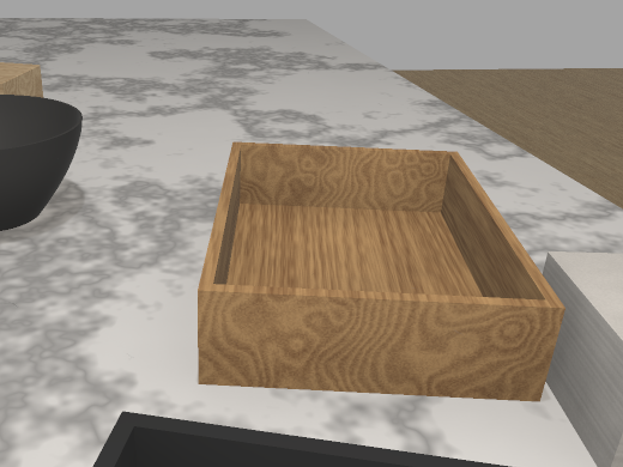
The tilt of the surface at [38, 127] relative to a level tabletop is 68 degrees.
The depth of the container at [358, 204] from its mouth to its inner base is 4 cm.
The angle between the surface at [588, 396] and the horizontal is 90 degrees.
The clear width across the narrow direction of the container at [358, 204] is 12 cm.
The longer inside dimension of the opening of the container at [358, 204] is 16 cm.
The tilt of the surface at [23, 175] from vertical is 22 degrees.
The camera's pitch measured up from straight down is 65 degrees.
